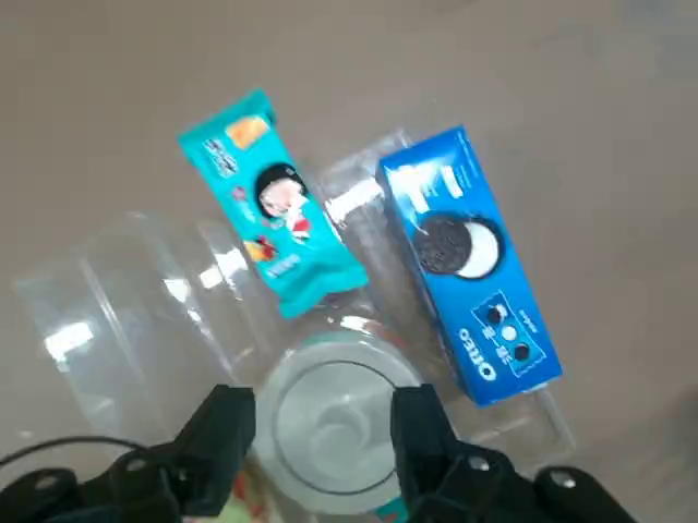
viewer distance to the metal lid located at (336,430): 18.2 cm
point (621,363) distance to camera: 35.6 cm
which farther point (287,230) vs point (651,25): point (651,25)
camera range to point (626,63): 35.1 cm
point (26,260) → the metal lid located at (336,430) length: 32.9 cm
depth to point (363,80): 35.2 cm
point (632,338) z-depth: 35.5 cm
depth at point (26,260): 35.5 cm
